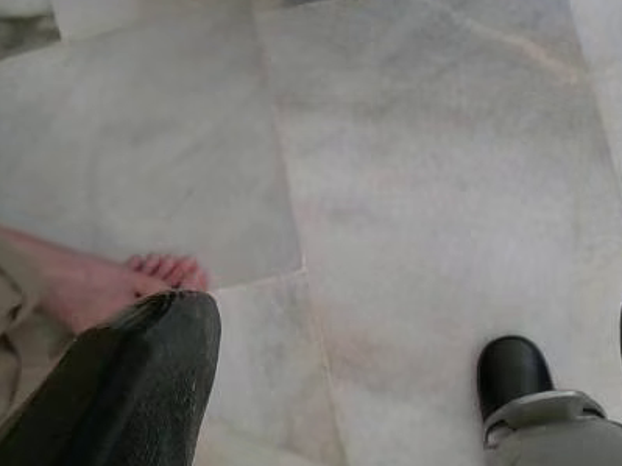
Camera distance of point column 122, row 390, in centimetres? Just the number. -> 6.9
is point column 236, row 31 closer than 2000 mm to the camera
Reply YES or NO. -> YES
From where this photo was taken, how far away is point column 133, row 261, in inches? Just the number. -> 28.6
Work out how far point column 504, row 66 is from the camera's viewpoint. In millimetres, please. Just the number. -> 649
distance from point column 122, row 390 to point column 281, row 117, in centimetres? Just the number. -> 65.0
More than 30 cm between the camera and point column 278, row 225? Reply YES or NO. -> YES
